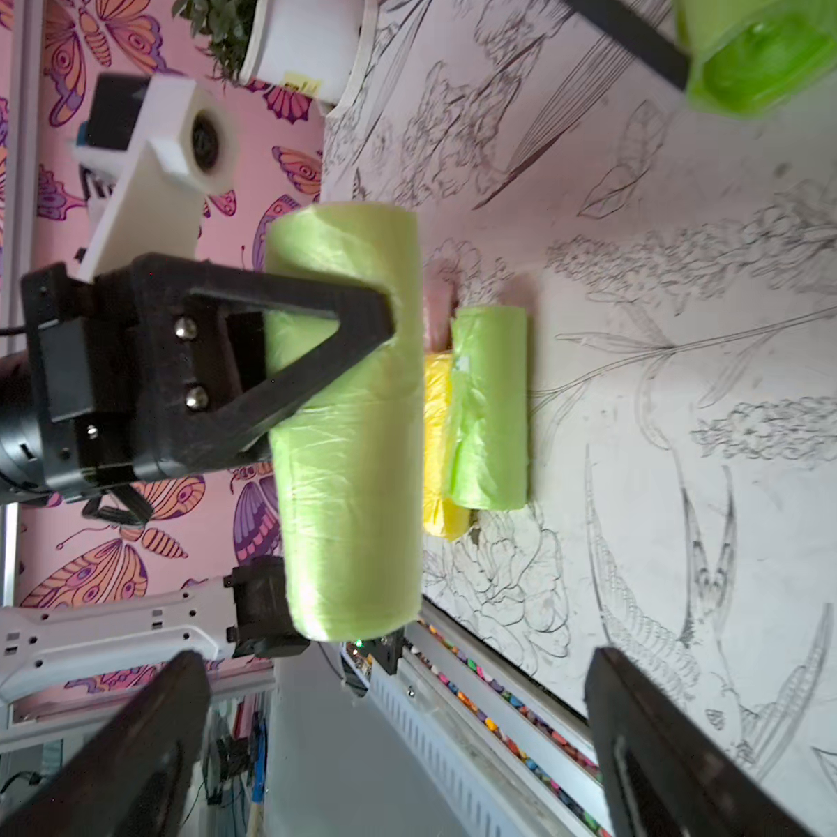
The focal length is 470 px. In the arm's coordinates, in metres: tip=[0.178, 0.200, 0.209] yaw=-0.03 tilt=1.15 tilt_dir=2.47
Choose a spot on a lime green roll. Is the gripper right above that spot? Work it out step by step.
Lime green roll: pixel (347, 448)
Where the gripper would land: (832, 575)
Gap right in the picture ≈ -0.051 m
Gap up in the picture ≈ 0.045 m
Picture right, in the arm's axes = (cos(yaw), sin(yaw)) = (cos(-0.03), sin(-0.03)) = (1.000, -0.030)
Picture up, in the arm's axes = (-sin(yaw), cos(yaw)) = (0.030, 1.000)
Move = gap right × picture right + gap up × picture up = -0.051 × (1.000, -0.030) + 0.045 × (0.030, 1.000) = (-0.050, 0.047) m
Goal = tip + move = (0.178, 0.200) + (-0.050, 0.047) = (0.128, 0.247) m
Distance to move = √((-0.050)² + 0.047²) = 0.069 m
Lined up (within 0.02 m)? 0.069 ≥ 0.02, so no
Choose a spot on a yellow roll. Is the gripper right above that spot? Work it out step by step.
Yellow roll: pixel (445, 515)
Where the gripper would land: (832, 575)
Gap right in the picture ≈ -0.217 m
Gap up in the picture ≈ 0.006 m
Picture right, in the arm's axes = (cos(yaw), sin(yaw)) = (cos(-0.03), sin(-0.03)) = (1.000, -0.030)
Picture up, in the arm's axes = (-sin(yaw), cos(yaw)) = (0.030, 1.000)
Move = gap right × picture right + gap up × picture up = -0.217 × (1.000, -0.030) + 0.006 × (0.030, 1.000) = (-0.217, 0.013) m
Goal = tip + move = (0.178, 0.200) + (-0.217, 0.013) = (-0.039, 0.213) m
Distance to move = √((-0.217)² + 0.013²) = 0.217 m
Lined up (within 0.02 m)? 0.217 ≥ 0.02, so no
